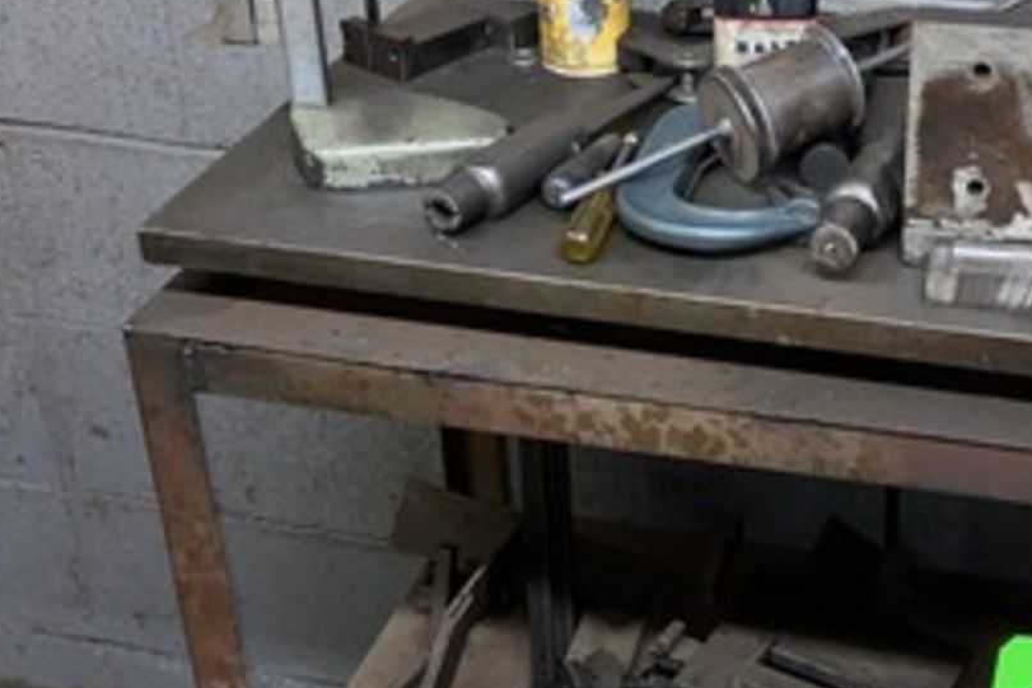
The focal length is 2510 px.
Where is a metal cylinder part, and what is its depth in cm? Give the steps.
Position in the image: (527, 158)
Endpoints: (429, 219), (649, 83)
Size in pixels = sqrt((649 - 429)^2 + (219 - 83)^2) = 259 px
Physical size ≈ 17.4 cm
Depth = focal length * physical size / size in pixels = 2510 * 17.4 / 259 = 168.6 cm
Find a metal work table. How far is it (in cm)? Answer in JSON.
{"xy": [734, 407], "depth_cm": 159.2}
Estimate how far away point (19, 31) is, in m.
2.236
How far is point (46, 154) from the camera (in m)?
2.294
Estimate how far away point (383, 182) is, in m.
1.727
